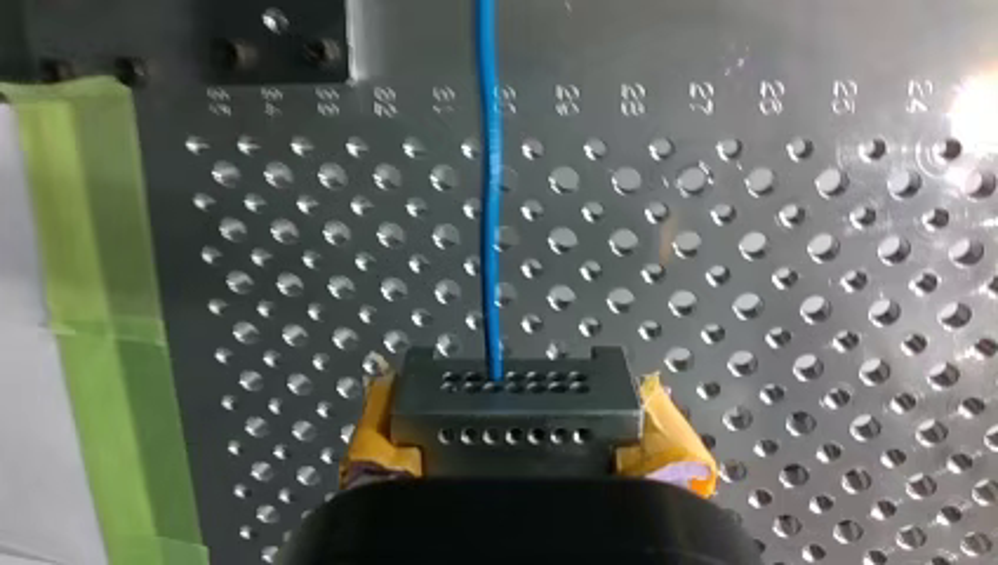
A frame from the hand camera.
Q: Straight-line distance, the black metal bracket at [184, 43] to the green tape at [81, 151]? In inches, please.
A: 2.4 inches
